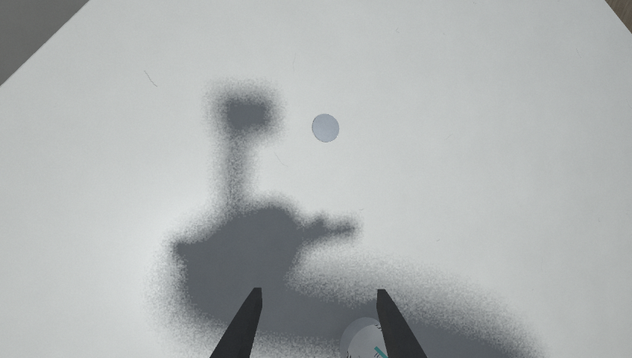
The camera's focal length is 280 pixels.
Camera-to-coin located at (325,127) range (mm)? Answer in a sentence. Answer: Relative to the camera, the coin located at (325,127) sits at a depth of 237 mm.
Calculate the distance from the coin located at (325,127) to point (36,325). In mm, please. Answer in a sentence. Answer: The vector from the coin located at (325,127) to point (36,325) has a length of 232 mm.
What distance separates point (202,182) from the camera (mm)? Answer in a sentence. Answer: Point (202,182) has a depth from the camera of 207 mm.
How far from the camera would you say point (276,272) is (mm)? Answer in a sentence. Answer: Measured from the camera, point (276,272) is 220 mm away.
